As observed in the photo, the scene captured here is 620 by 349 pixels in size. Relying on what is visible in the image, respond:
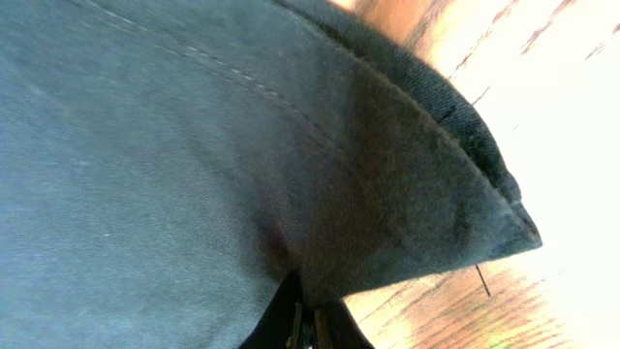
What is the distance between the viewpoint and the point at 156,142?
0.280 feet

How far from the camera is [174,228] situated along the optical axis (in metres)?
0.101

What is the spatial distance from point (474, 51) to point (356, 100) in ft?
0.082

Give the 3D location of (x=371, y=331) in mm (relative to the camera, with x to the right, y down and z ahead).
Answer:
(23, 56, 112)

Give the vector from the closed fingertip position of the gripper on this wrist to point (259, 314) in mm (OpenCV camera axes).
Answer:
(-17, 15, 16)

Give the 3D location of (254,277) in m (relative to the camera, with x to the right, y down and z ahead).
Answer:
(-0.017, 0.034, 0.103)

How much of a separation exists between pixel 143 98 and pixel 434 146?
0.072m

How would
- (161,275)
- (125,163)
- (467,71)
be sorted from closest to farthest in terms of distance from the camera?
(467,71)
(125,163)
(161,275)

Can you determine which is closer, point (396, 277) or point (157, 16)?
point (157, 16)

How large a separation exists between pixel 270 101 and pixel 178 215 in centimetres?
4.9

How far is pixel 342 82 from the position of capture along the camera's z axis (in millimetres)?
70

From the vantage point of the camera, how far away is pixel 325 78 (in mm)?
70

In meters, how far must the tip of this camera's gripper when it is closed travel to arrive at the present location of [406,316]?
0.037

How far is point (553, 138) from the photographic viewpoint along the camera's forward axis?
67 mm

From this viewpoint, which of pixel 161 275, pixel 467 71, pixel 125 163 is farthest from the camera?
pixel 161 275

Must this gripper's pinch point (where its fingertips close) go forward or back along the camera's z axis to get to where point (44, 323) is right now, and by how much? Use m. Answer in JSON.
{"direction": "forward", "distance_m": 0.043}

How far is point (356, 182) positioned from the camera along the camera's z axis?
81 millimetres

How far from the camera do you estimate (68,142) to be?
90 mm

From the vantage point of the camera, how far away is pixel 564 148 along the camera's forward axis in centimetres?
6.8

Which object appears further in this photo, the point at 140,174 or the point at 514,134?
the point at 140,174

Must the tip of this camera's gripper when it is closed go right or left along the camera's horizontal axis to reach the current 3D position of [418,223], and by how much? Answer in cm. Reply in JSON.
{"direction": "right", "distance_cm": 2.9}

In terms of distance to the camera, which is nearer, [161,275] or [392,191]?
[392,191]

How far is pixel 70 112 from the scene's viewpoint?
0.084 metres

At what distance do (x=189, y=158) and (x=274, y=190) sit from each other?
2.5 centimetres

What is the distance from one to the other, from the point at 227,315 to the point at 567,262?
10.8 cm

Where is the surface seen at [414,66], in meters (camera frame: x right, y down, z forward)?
(0.022, -0.022, 0.064)

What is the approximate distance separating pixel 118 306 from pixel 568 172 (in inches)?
6.16
